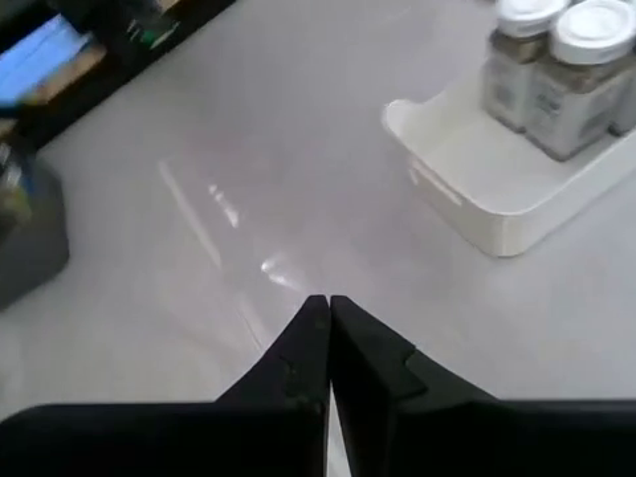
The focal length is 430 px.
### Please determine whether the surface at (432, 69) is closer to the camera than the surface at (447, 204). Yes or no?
No.

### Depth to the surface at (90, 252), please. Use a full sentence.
The surface at (90, 252) has a depth from the camera of 49 cm.

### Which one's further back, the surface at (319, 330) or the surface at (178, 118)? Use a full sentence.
In this photo, of the surface at (319, 330) and the surface at (178, 118), the more distant one is the surface at (178, 118).

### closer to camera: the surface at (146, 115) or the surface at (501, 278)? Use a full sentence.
Of the surface at (146, 115) and the surface at (501, 278), nearest the camera position is the surface at (501, 278).

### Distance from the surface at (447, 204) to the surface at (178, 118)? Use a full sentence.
The surface at (178, 118) and the surface at (447, 204) sit about 39 cm from each other.

